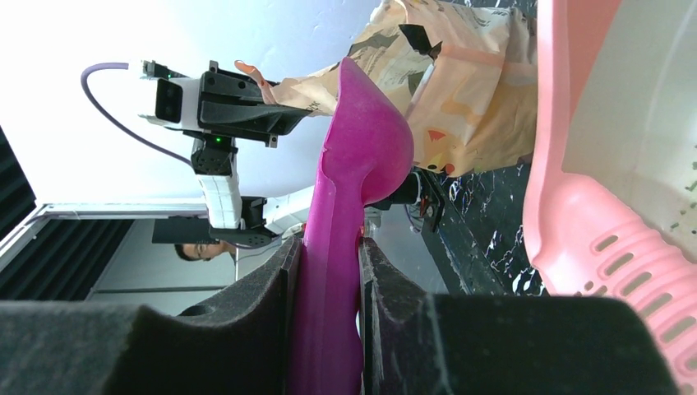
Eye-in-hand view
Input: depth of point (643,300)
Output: 0.164 metres
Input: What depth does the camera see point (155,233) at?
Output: 1.090 metres
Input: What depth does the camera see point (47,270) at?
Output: 2.796 metres
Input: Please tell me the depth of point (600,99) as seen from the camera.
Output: 0.210 metres
